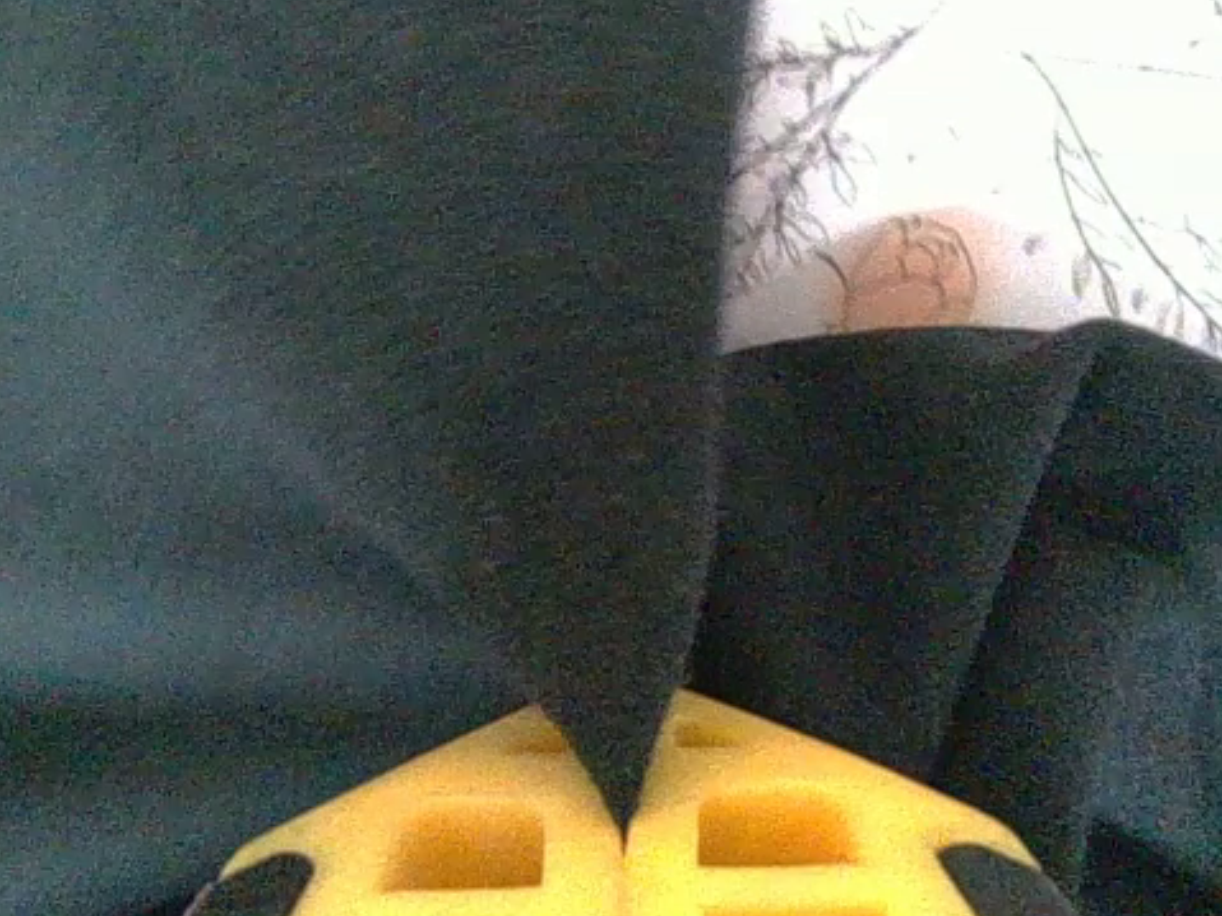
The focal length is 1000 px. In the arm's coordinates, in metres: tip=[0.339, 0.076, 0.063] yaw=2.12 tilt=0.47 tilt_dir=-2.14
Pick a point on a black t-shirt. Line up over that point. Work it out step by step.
Black t-shirt: at (271, 422)
Going straight down, the gripper lands at: (674, 632)
Error right in the picture ≈ -0.053 m
Error up in the picture ≈ 0.027 m
Picture right, in the arm's axes = (cos(yaw), sin(yaw)) = (cos(2.12), sin(2.12)) = (-0.522, 0.853)
Picture up, in the arm's axes = (-sin(yaw), cos(yaw)) = (-0.853, -0.522)
Move = error right × picture right + error up × picture up = -0.053 × (-0.522, 0.853) + 0.027 × (-0.853, -0.522) = (0.005, -0.059) m
Target = tip + move = (0.339, 0.076) + (0.005, -0.059) = (0.344, 0.017) m
Distance to move = √(0.005² + (-0.059)²) = 0.059 m
Lined up already (within 0.02 m)? 0.059 ≥ 0.02, so no
